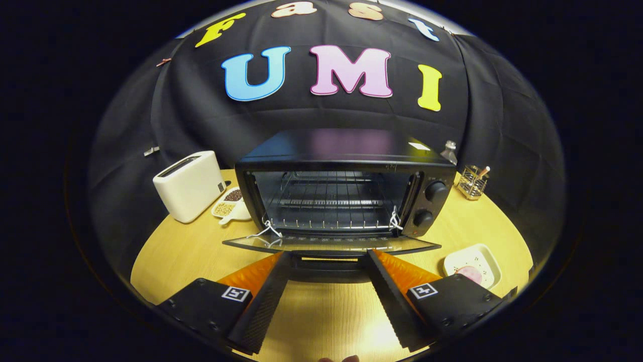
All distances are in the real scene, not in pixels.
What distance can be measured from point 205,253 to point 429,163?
430 millimetres

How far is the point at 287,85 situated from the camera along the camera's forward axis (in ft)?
1.84

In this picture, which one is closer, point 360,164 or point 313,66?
point 360,164

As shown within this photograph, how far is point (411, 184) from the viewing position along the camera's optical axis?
20.2 centimetres

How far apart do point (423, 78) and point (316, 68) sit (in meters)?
0.52

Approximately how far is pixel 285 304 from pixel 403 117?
2.792ft

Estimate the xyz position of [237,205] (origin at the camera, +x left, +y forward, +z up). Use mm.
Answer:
(221, 365, -52)

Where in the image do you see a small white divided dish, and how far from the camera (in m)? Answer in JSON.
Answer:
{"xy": [230, 203], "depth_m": 0.380}

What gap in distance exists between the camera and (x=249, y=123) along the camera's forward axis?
0.65 metres

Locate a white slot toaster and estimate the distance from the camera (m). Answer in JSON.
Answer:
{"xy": [190, 185], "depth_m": 0.319}

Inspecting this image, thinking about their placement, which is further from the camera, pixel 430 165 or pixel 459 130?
pixel 459 130

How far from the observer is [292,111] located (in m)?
0.63

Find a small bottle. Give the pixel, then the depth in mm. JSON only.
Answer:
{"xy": [449, 150], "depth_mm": 336}

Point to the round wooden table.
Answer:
(176, 251)

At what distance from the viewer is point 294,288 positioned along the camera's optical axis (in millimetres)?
191

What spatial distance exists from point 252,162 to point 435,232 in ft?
1.10

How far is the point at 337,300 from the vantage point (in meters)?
0.17

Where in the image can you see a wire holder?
(471, 182)

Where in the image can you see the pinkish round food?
[469,274]

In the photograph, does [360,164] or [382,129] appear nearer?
[360,164]

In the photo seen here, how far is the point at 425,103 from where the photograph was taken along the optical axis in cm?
60.1

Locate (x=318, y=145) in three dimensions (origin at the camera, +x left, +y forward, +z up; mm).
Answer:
(12, 241, 74)

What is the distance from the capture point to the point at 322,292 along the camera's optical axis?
0.18 m
